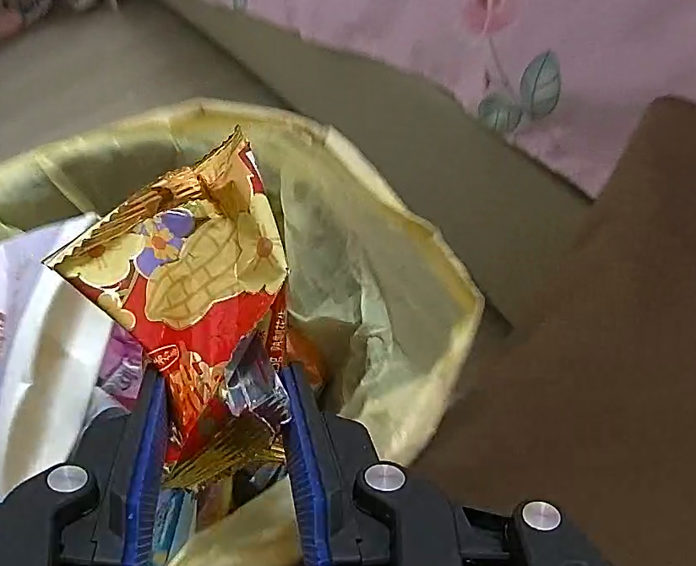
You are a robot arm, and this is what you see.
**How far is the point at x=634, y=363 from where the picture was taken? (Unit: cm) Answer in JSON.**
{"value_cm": 14.8}

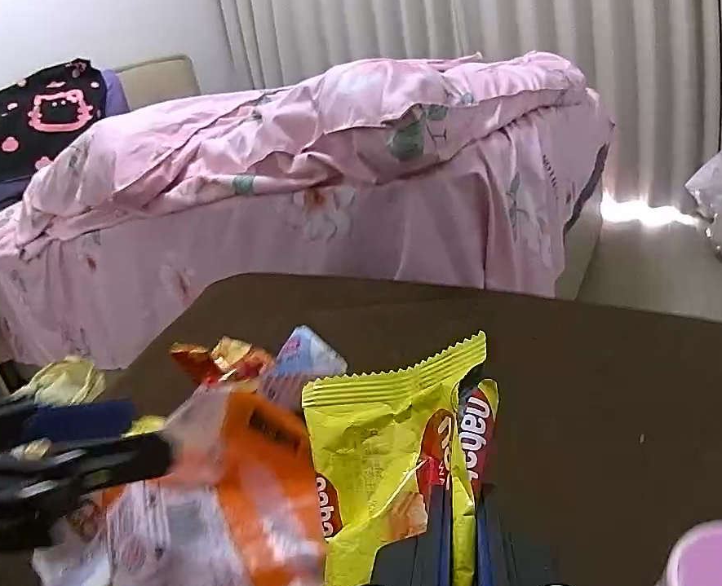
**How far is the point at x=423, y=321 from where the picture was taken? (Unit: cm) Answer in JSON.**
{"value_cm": 41.1}

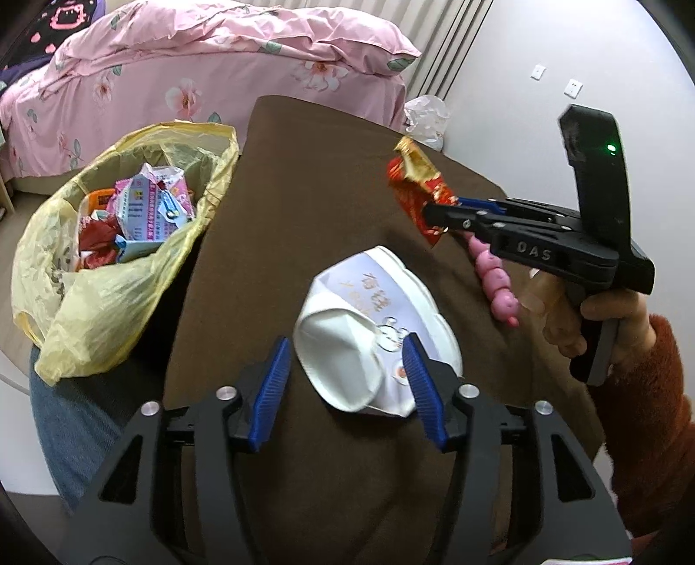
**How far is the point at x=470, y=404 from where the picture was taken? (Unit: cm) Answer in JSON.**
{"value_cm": 6.6}

